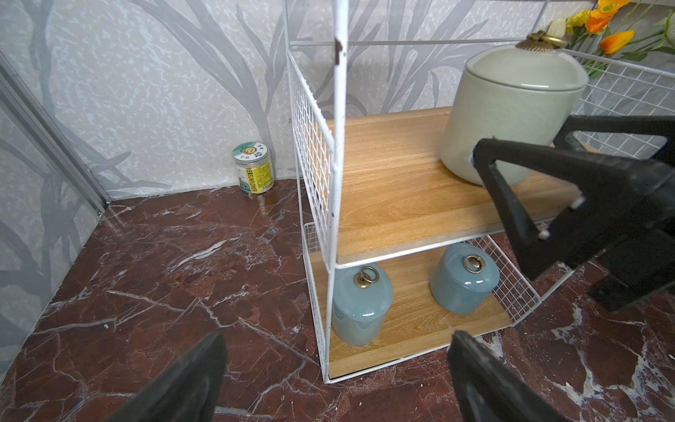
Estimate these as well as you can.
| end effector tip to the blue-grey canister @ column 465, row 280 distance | 28.8cm |
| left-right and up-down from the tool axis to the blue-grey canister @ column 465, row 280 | right by 17.6cm, down by 13.6cm |
